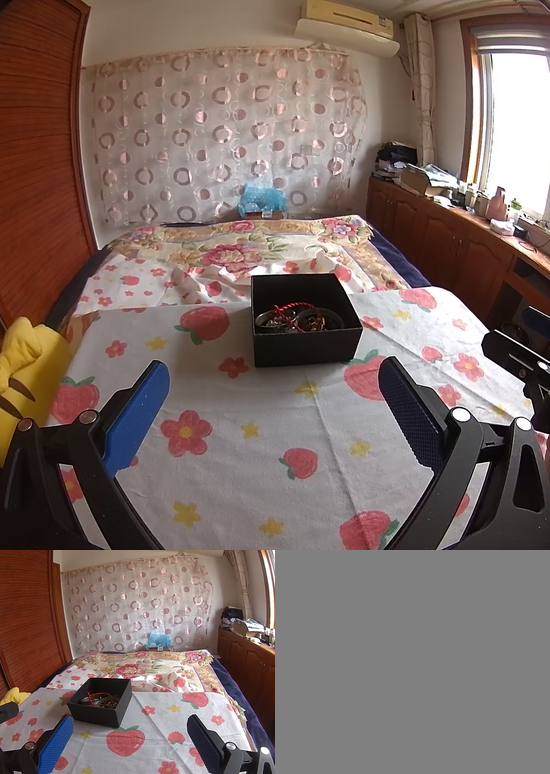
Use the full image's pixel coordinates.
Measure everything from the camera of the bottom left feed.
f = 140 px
camera distance: the jewelry at (100, 701) less than the spot at pixel (107, 744)?
A: No
B: Yes
Answer:
A
Where along the depth axis is the spot at pixel (230, 657), counting from the camera?
A: 0.74 metres
B: 0.34 metres
C: 1.59 metres
Answer:
C
How far away from the viewer does the spot at pixel (104, 726) sit?
A: 0.18 metres
B: 0.28 metres
Answer:
B
Give me the depth of the spot at pixel (103, 603).
A: 0.90 metres
B: 1.96 metres
Answer:
B
The spot at pixel (217, 655) is how far from the camera?
A: 1.98 metres
B: 1.05 metres
Answer:
A
How much distance lies between the jewelry at (100, 701) and the spot at pixel (230, 657), point to point?
A: 0.92 metres
B: 0.46 metres
C: 1.84 metres
D: 0.23 metres
Answer:
C
How far is the spot at pixel (247, 660) from me, looking through this camera?
A: 1.20 metres
B: 0.47 metres
C: 0.75 metres
Answer:
A
